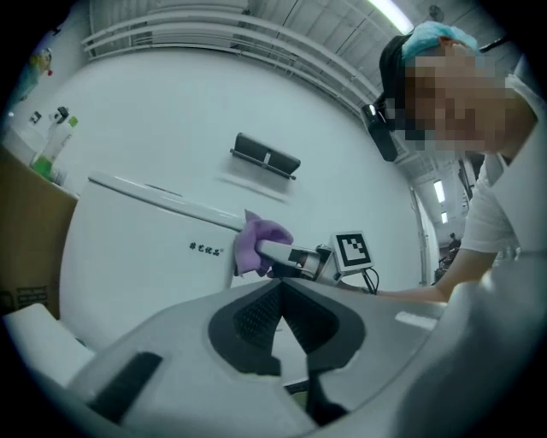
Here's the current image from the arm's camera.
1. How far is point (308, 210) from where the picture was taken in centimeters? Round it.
60 cm.
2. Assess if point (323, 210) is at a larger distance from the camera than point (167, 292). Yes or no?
Yes.
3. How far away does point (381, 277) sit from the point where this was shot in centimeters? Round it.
75 cm.
